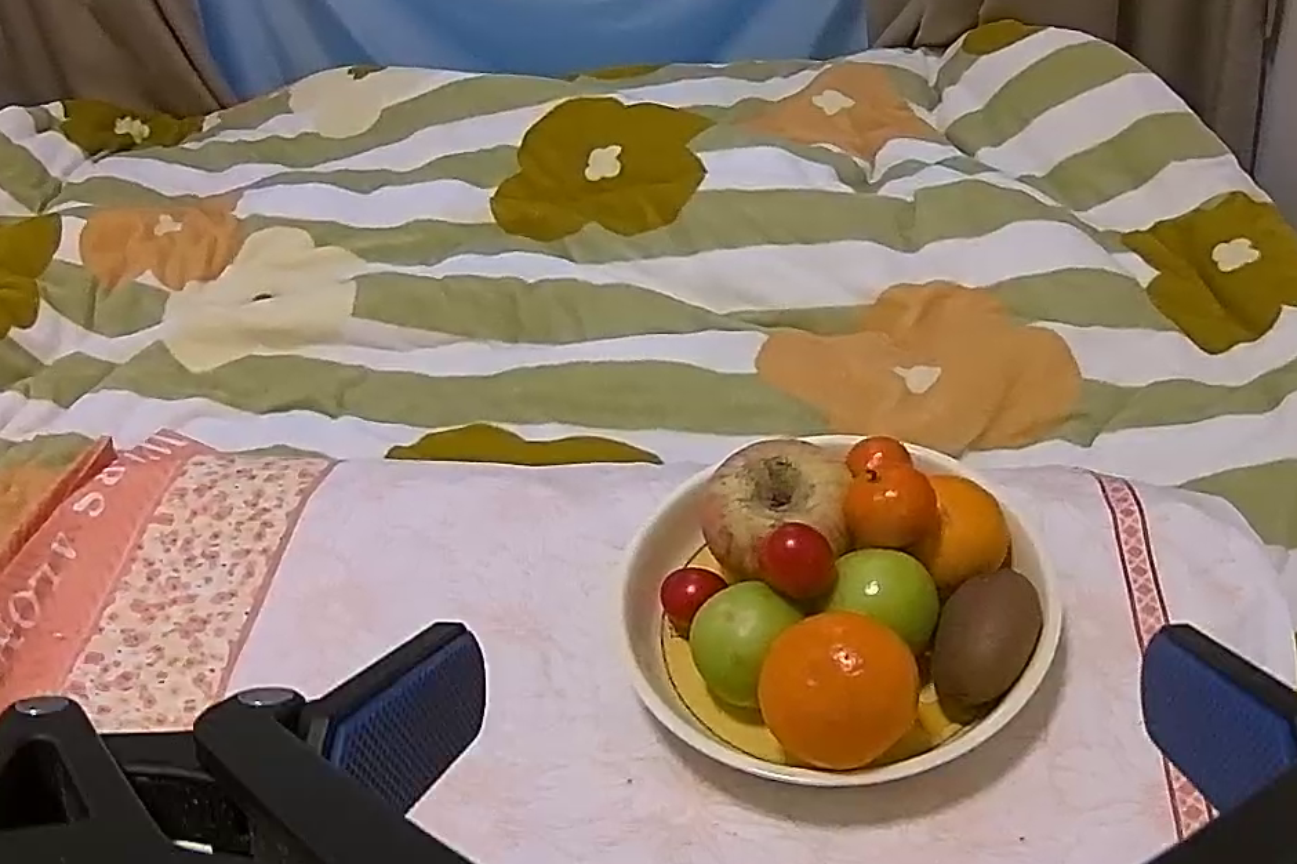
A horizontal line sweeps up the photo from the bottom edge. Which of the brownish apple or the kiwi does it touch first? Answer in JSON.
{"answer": "the kiwi"}
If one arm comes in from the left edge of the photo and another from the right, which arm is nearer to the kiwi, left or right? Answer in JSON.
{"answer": "right"}
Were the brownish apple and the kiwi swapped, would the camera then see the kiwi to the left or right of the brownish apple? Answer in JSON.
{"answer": "left"}
